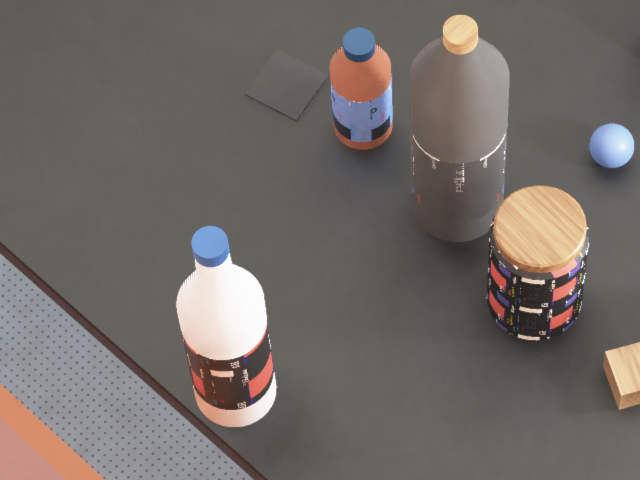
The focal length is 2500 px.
The camera is separated from the ball at [611, 145] by 238 centimetres.
From the lens, the jar at [537, 262] is about 220 centimetres away.
Judging by eye, the bottle at [458, 132] is 220 centimetres from the camera.
Measured from the camera, the point at [573, 259] is 221 centimetres away.
From the camera's viewpoint, the closer of the point at [322, 360] and the point at [78, 417] is the point at [322, 360].
